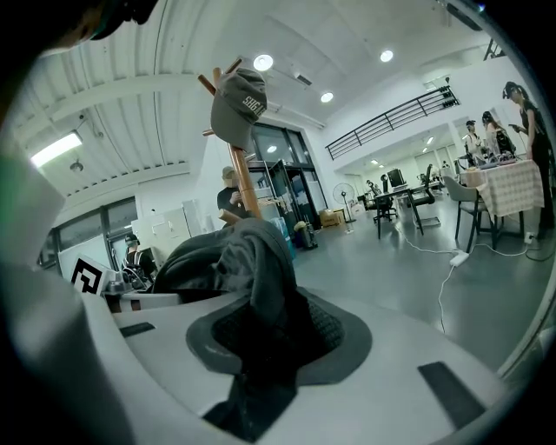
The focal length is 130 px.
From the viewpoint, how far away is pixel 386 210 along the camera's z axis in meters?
2.68

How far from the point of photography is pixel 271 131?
4.39m

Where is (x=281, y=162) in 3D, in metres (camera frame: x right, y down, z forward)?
(0.041, -1.695, 3.486)

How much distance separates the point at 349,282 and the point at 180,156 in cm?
344.0

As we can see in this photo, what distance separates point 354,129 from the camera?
429.6 centimetres

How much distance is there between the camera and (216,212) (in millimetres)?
2607

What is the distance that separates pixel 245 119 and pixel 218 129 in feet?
0.21

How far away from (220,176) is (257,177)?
4.300 feet

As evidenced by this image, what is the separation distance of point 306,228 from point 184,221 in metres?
2.35

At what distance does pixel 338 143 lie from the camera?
16.806 feet

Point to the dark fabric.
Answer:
(260,270)

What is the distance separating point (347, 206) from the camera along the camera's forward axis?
14.541 ft

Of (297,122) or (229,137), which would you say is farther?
(297,122)

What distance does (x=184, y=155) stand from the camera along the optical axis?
2028 mm

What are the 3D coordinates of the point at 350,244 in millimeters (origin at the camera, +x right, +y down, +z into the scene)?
(1372, 413, 2342)

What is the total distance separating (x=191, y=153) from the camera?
76.98 inches

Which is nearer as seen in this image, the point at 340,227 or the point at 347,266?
the point at 347,266

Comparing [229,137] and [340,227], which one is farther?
[340,227]
